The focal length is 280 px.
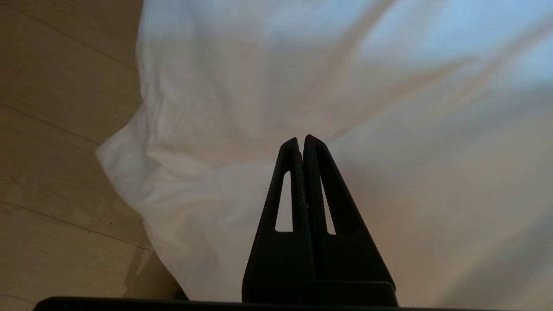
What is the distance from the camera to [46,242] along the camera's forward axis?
660mm

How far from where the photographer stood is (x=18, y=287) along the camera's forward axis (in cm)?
65.6

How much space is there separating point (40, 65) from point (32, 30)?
0.229 ft

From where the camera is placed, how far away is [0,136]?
60.6 cm

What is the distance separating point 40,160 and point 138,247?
11.68 inches

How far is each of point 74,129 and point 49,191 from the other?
16.5cm

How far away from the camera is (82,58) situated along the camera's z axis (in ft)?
1.952

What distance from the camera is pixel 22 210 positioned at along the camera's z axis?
0.641 m

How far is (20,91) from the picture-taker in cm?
58.6

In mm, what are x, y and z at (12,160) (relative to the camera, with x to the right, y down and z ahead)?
(-591, 1, 622)

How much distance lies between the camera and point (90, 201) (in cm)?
66.4

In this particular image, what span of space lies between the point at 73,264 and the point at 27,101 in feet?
1.275

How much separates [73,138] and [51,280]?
352mm

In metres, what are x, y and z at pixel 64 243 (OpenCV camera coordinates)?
(-0.512, 0.203, 0.668)

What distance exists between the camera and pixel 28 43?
0.567m

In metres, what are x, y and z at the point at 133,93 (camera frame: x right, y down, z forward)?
(-0.326, -0.149, 0.633)

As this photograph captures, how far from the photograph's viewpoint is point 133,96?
2.078 feet

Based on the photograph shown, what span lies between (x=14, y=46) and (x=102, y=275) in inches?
21.37
